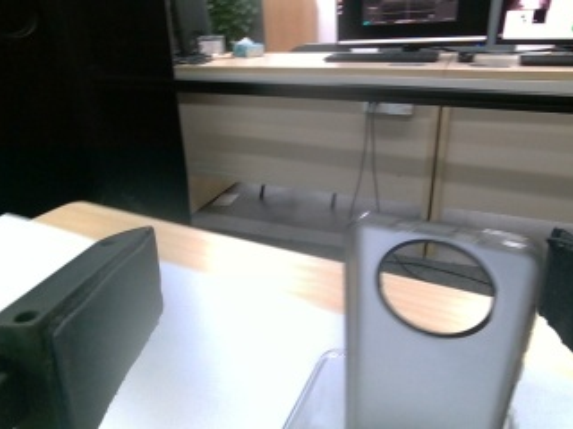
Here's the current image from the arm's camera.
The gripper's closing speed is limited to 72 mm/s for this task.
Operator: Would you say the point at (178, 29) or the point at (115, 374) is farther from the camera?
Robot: point at (178, 29)
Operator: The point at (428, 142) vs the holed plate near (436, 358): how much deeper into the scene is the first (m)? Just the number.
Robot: 1.15
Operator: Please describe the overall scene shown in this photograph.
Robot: The photograph shows a translucent, case-like object with a large round opening standing upright above a tabletop, with dark gripper fingers at the left and right edges. A clear item with a rounded corner lies beneath it. In the background, there is an office desk with monitors and keyboards, and cables hang below it.
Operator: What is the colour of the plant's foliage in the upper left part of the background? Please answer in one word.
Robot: Green
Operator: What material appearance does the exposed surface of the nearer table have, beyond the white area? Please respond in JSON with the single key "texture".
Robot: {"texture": "light wood grain"}
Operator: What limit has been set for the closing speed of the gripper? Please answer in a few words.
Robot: 72 mm/s
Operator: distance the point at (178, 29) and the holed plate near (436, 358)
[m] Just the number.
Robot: 2.08
